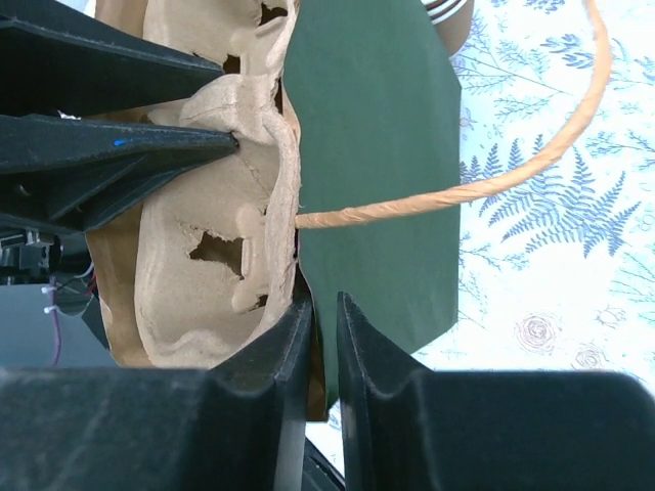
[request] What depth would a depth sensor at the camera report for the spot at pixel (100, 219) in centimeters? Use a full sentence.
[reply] The camera is separated from the spot at pixel (100, 219) by 17.6cm.
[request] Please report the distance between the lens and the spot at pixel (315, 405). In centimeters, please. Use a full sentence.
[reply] The estimated depth of the spot at pixel (315, 405) from the camera is 12.7cm.
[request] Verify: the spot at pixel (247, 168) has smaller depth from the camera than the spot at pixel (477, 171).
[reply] Yes
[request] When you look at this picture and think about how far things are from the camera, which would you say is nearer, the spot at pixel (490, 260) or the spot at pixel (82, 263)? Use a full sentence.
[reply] Of the spot at pixel (82, 263) and the spot at pixel (490, 260), the one nearer the lens is the spot at pixel (490, 260).
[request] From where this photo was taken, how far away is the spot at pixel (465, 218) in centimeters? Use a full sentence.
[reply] In camera coordinates, the spot at pixel (465, 218) has a depth of 37.4cm.
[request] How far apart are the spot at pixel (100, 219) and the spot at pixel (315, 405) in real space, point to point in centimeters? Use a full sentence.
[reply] Measured in 3D, the distance from the spot at pixel (100, 219) to the spot at pixel (315, 405) is 12.5cm.
